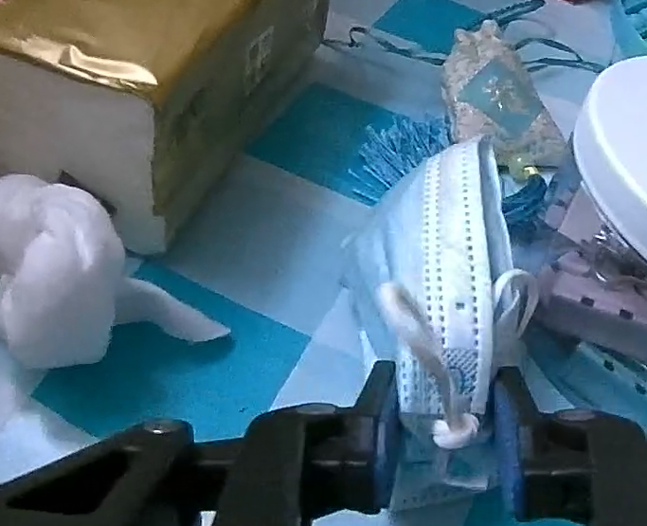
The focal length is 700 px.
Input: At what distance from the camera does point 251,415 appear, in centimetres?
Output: 18 cm
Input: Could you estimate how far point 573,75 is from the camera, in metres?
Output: 0.32 m
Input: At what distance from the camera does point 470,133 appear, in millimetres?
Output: 251 mm
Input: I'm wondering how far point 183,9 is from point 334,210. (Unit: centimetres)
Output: 8 cm
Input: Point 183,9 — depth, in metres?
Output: 0.19 m
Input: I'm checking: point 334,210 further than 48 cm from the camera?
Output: No
